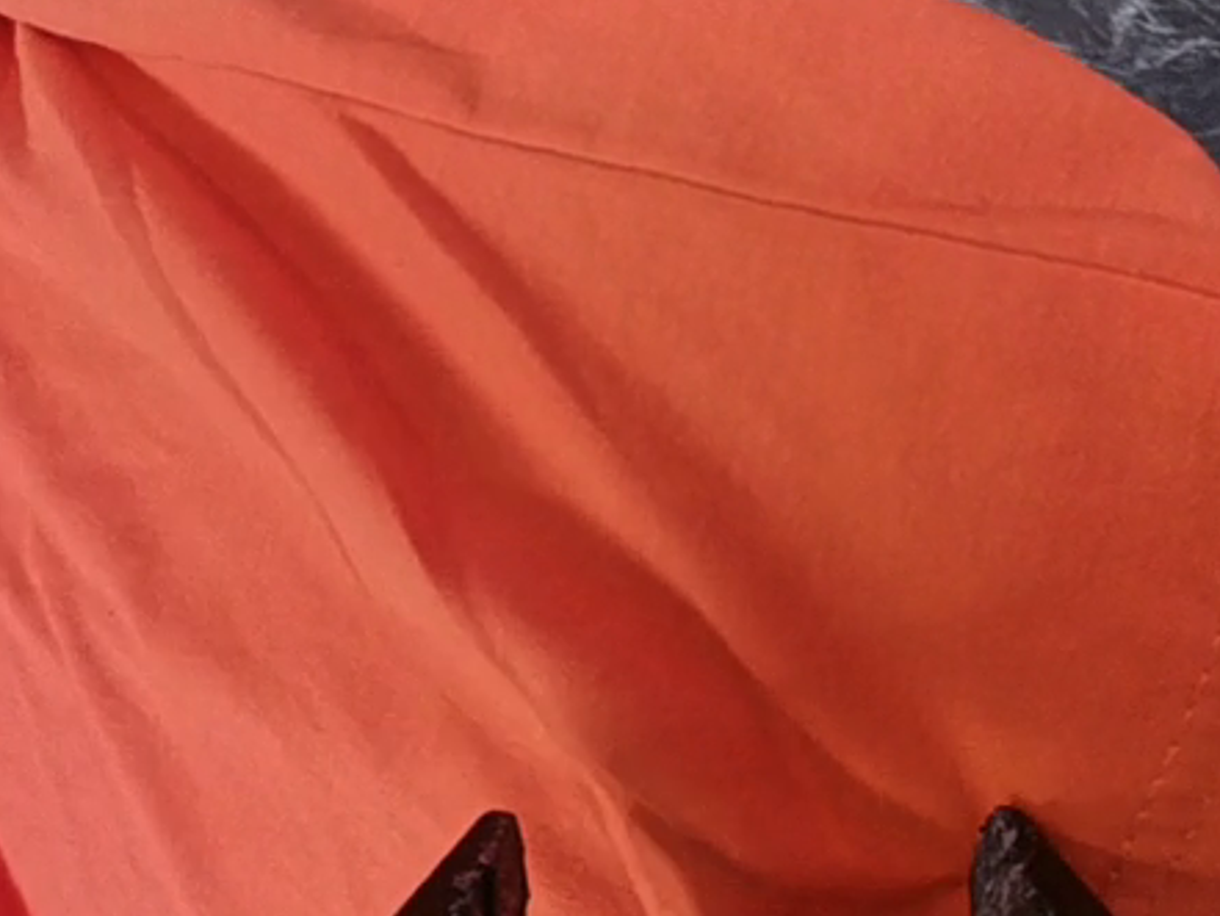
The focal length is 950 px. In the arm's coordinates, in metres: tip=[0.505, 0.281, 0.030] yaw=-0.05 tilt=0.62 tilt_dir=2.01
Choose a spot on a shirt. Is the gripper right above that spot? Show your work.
Shirt: at (582, 405)
Where the gripper would land: (774, 830)
Gap right in the picture ≈ -0.024 m
Gap up in the picture ≈ 0.050 m
Picture right, in the arm's axes = (cos(yaw), sin(yaw)) = (cos(-0.05), sin(-0.05)) = (0.999, -0.050)
Picture up, in the arm's axes = (-sin(yaw), cos(yaw)) = (0.050, 0.999)
Move = gap right · picture right + gap up · picture up = -0.024 · (0.999, -0.050) + 0.050 · (0.050, 0.999) = (-0.021, 0.051) m
Target = tip + move = (0.505, 0.281) + (-0.021, 0.051) = (0.484, 0.332) m
Distance to move = √((-0.021)² + 0.051²) = 0.055 m
Lined up (within 0.02 m)? 0.055 ≥ 0.02, so no
